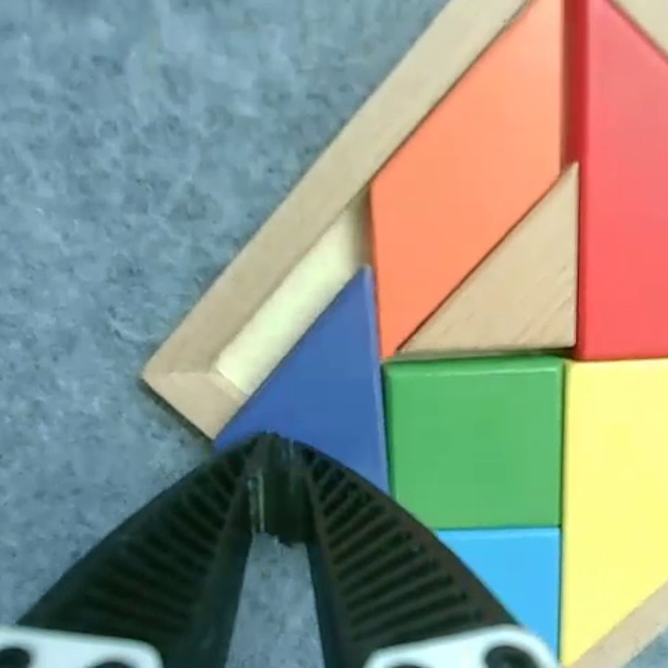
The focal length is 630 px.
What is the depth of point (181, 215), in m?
0.128
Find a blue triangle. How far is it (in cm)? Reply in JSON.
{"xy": [319, 400], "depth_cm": 12.4}
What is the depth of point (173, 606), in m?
0.083
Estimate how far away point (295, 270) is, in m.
0.127
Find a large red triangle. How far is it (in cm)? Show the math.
Position in the image: (664, 163)
Edges: (659, 52), (659, 355)
Span in pixels = 355 − 52 = 303 px
Actual span ≈ 5.5 cm
Distance from the camera = focal length × actual span / span in pixels = 630 × 5.5 / 303 = 11.4 cm
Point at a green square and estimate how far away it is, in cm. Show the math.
Position in the image: (473, 423)
Edges: (388, 446), (560, 439)
Span in pixels = √((560 − 388)² + (446 − 439)²) = 172 px
Actual span ≈ 3.5 cm
Distance from the camera = focal length × actual span / span in pixels = 630 × 3.5 / 172 = 12.8 cm
